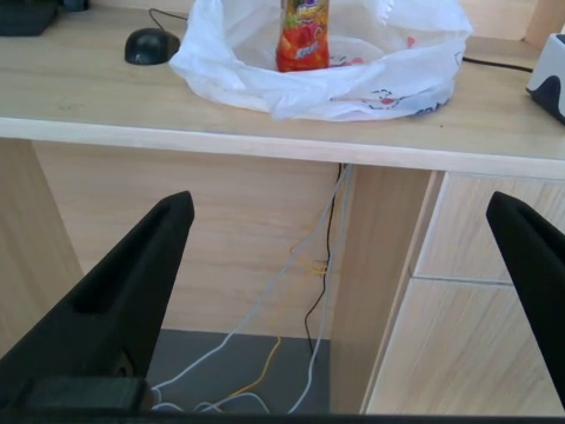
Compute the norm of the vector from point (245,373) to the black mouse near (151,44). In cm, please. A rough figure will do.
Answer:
95
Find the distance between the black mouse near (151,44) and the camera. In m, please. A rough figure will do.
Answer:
0.47
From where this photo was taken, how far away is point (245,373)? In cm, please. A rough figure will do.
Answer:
113
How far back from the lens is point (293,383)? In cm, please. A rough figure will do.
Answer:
111
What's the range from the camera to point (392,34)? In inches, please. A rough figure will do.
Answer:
19
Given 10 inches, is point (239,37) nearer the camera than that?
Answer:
no
